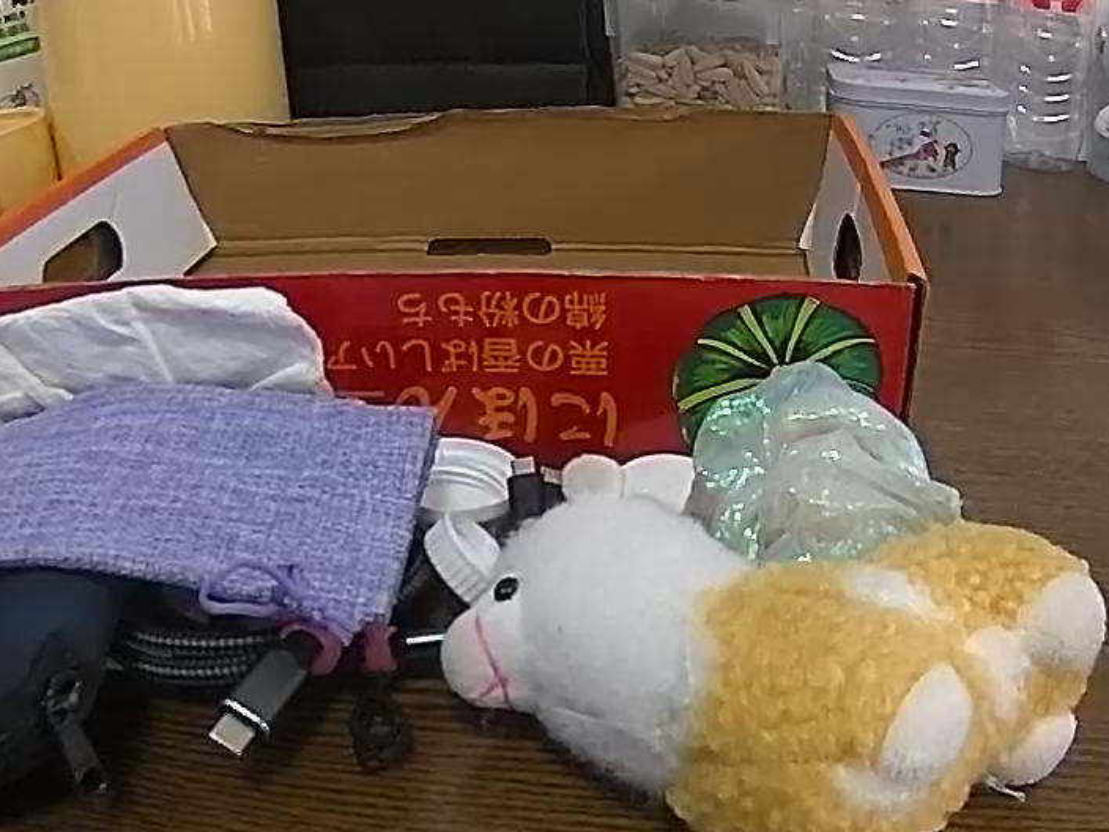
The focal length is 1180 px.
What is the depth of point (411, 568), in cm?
28.8
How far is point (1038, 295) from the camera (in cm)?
48.3
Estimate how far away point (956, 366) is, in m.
0.421
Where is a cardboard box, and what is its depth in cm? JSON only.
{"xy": [560, 282], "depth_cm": 31.4}
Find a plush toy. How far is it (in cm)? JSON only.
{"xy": [813, 716], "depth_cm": 19.2}
